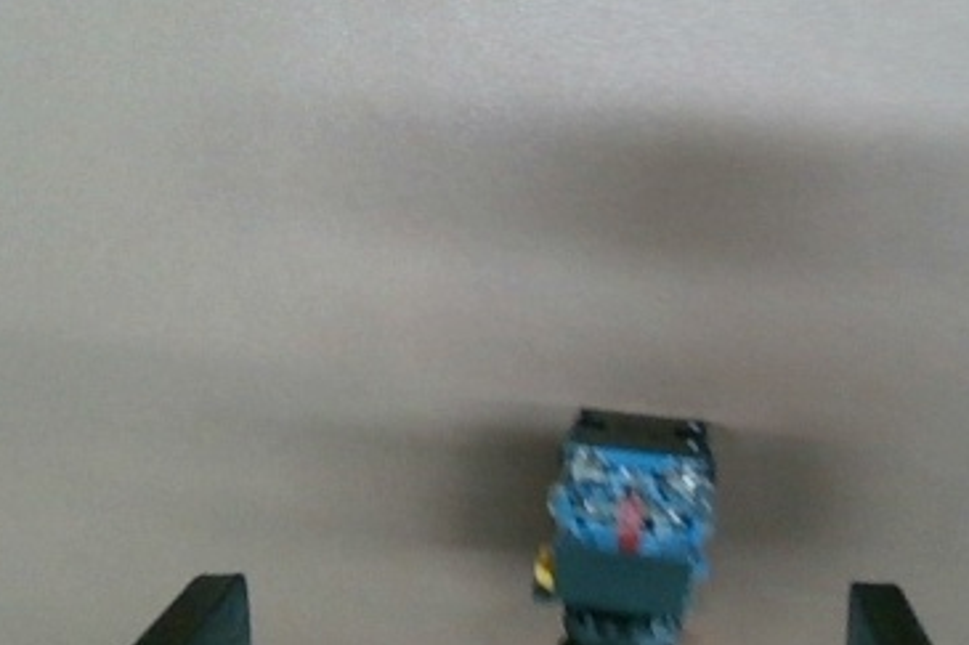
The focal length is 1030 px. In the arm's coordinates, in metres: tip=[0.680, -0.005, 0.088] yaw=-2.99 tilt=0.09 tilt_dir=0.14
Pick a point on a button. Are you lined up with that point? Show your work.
Button: pixel (625, 593)
Spot straight below the gripper: (597, 476)
Error right in the image ≈ 0.005 m
Error up in the image ≈ -0.025 m
Image right, in the arm's axes = (cos(yaw), sin(yaw)) = (cos(-2.99), sin(-2.99)) = (-0.989, -0.151)
Image up, in the arm's axes = (-sin(yaw), cos(yaw)) = (0.151, -0.989)
Move = error right * image right + error up * image up = 0.005 * (-0.989, -0.151) + (-0.025) * (0.151, -0.989) = (-0.009, 0.024) m
Target = tip + move = (0.680, -0.005) + (-0.009, 0.024) = (0.671, 0.019) m
Distance to move = sqrt((-0.009)^2 + 0.024^2) = 0.026 m
Lined up (within 0.02 m)? 0.026 >= 0.02, so no
